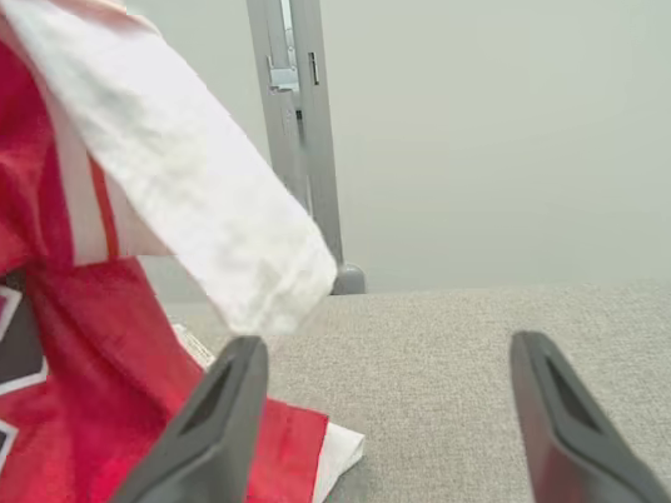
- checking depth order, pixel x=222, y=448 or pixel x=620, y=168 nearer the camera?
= pixel x=222, y=448
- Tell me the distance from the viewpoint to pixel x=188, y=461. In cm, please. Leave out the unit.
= 7.9
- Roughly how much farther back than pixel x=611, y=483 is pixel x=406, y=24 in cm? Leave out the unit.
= 56.8
